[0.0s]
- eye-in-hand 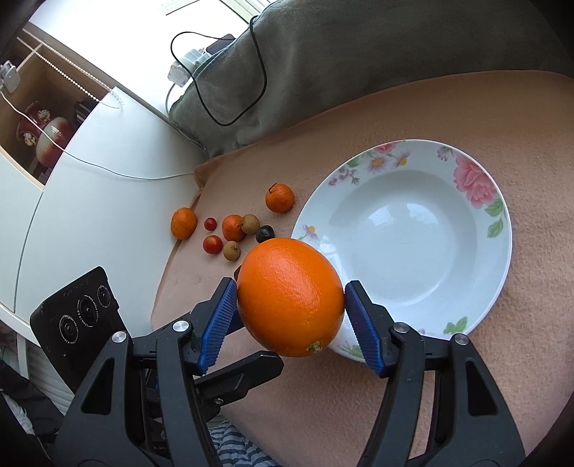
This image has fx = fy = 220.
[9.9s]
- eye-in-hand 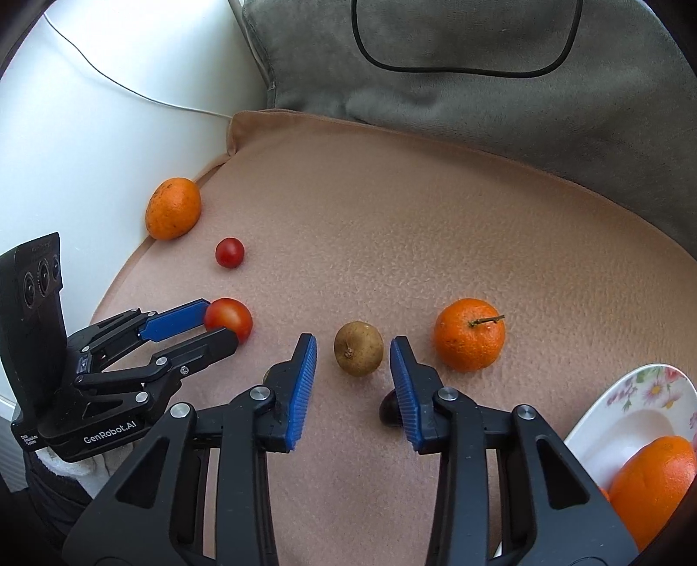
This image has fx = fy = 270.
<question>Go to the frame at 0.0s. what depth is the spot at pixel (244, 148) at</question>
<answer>Approximately 45.0 cm.</answer>
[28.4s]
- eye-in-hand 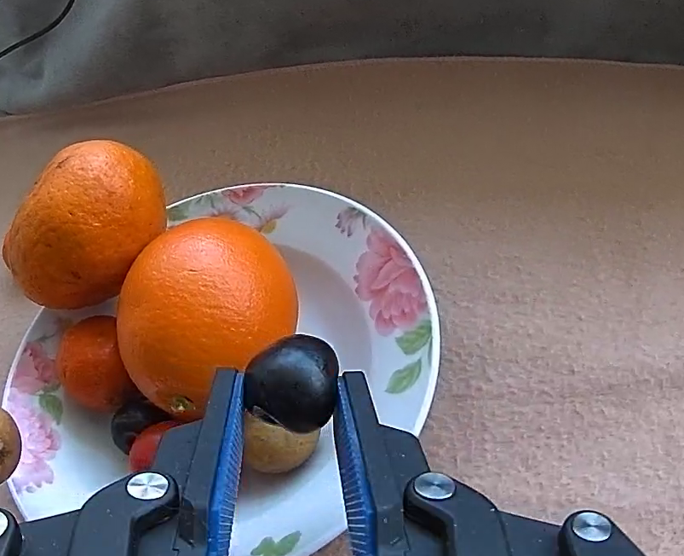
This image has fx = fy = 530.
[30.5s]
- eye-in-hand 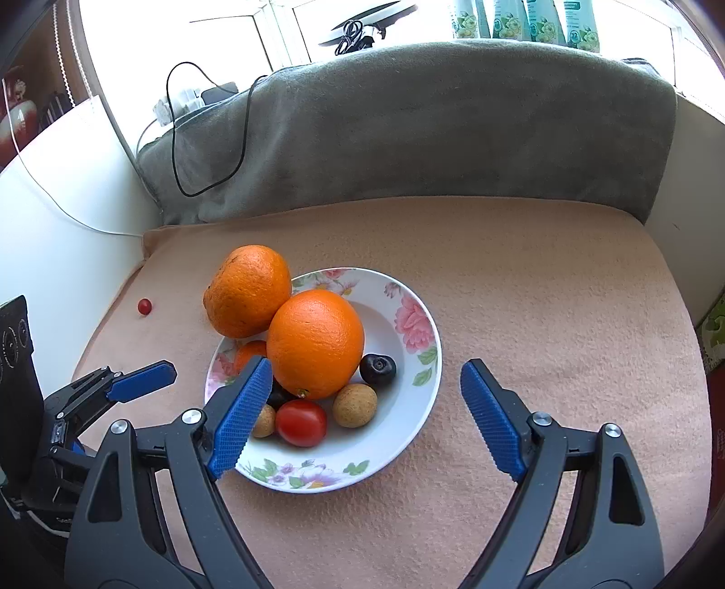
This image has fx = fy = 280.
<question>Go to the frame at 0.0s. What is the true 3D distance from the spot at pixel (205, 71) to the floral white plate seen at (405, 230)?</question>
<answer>I'd say 35.7 cm.</answer>
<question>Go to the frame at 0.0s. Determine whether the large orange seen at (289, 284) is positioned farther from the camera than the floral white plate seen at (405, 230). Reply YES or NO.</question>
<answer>NO</answer>
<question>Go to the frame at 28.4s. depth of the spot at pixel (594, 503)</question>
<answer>About 14.7 cm from the camera.</answer>
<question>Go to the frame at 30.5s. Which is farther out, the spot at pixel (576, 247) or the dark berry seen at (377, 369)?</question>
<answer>The spot at pixel (576, 247) is further away.</answer>
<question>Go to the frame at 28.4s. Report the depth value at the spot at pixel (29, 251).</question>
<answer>Close to 17.0 cm.</answer>
